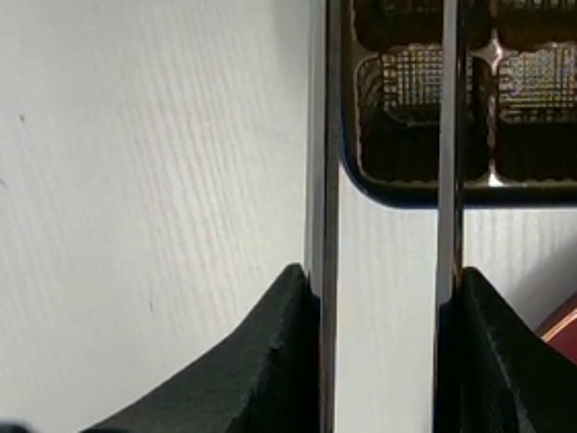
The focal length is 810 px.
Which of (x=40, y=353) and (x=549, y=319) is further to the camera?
(x=40, y=353)

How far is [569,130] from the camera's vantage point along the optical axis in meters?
0.277

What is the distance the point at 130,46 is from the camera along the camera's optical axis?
312mm

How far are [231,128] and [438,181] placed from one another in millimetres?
95

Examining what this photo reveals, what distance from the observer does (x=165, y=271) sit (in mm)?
350

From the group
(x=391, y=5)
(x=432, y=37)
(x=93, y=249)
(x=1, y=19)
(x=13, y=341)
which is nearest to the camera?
(x=432, y=37)

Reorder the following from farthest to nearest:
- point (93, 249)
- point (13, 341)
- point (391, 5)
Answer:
point (13, 341) > point (93, 249) > point (391, 5)

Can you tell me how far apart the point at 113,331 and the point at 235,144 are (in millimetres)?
106

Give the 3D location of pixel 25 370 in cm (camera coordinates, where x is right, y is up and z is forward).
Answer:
(-11.7, -6.9, 38.5)

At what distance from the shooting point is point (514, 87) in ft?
0.927

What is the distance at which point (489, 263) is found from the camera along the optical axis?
0.323 meters

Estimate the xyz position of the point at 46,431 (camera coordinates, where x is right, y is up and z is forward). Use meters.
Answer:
(-0.112, -0.100, 0.398)

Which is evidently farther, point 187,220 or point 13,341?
point 13,341

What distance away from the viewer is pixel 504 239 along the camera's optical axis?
0.317m

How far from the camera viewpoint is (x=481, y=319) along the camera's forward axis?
0.112 metres

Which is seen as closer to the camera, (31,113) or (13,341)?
(31,113)

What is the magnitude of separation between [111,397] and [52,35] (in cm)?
16.5

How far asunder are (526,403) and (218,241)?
0.860 feet

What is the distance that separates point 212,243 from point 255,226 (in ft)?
0.066

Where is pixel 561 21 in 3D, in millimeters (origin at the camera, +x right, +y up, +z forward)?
(85, 61, 242)

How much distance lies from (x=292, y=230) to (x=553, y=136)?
113 mm

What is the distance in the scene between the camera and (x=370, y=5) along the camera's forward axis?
0.264 meters

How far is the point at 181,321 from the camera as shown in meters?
0.359
